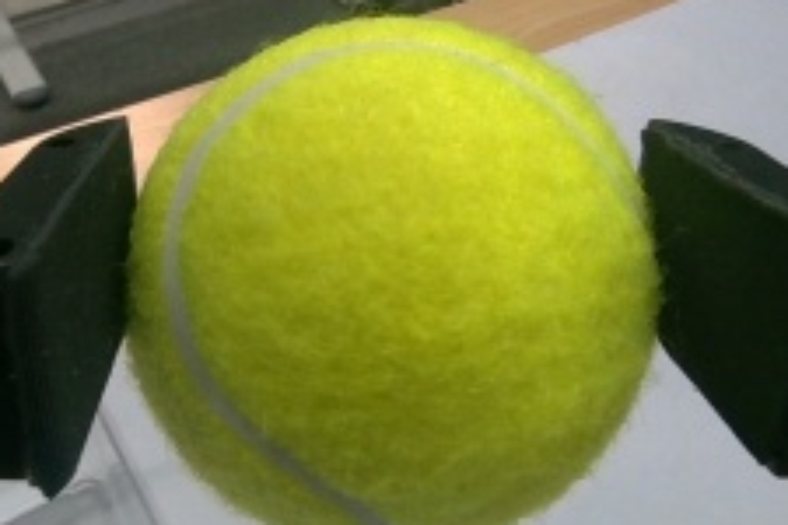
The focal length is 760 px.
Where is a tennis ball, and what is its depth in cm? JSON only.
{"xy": [394, 260], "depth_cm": 8.4}
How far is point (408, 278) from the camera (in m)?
0.083
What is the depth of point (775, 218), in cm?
8.1
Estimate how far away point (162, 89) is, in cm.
156.1
